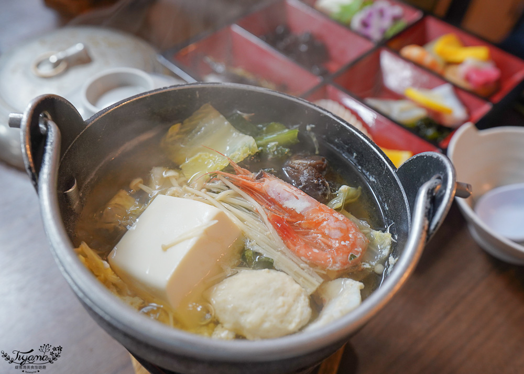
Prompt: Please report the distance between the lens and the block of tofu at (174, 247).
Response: 20.8 centimetres

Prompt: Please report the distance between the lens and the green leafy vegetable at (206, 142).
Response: 26.0 centimetres

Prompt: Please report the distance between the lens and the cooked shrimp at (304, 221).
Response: 23.6 centimetres

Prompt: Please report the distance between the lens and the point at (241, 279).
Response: 21.1 centimetres

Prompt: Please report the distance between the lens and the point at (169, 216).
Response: 21.8 centimetres

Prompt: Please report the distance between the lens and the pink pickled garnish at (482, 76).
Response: 43.2 centimetres

